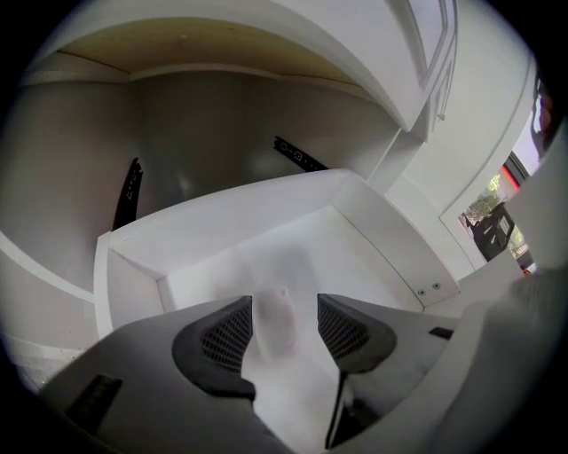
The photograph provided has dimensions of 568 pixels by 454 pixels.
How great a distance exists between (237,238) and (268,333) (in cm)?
12.5

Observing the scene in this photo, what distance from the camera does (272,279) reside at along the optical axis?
16.4cm

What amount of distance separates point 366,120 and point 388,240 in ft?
0.71

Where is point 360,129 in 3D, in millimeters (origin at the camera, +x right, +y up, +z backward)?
(135, 175, -191)

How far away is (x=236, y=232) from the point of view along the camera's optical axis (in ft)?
0.55

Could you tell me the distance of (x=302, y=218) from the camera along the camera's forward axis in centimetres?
23.5

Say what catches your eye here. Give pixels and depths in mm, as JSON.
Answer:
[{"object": "drawer", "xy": [374, 258], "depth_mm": 208}]

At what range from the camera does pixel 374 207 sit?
8.09 inches

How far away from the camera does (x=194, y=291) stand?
136 millimetres

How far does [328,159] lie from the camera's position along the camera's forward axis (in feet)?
0.86

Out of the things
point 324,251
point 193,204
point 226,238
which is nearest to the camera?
point 193,204

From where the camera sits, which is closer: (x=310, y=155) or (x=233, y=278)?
(x=233, y=278)

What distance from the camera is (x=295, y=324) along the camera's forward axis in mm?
136

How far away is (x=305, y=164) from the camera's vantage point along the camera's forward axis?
312mm

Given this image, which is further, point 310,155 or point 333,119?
point 310,155

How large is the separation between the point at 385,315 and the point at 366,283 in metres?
0.17

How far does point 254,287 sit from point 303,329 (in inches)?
3.05

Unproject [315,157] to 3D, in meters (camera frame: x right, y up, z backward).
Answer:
(0.069, 0.158, -0.285)
